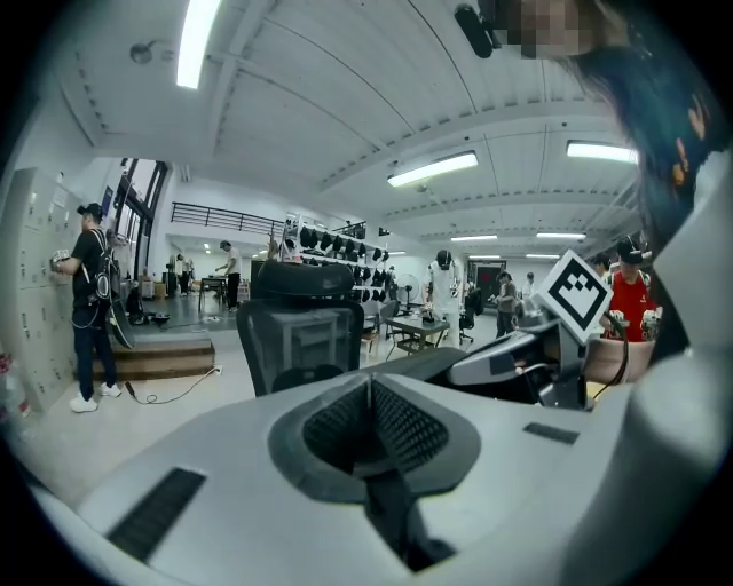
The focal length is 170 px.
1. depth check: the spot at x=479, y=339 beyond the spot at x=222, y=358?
Yep
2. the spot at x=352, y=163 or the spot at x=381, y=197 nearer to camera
spot at x=352, y=163
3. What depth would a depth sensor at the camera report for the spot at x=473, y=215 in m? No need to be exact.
3.4
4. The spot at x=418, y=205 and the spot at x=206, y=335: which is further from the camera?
spot at x=418, y=205
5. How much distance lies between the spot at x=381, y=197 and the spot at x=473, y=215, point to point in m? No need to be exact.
2.2
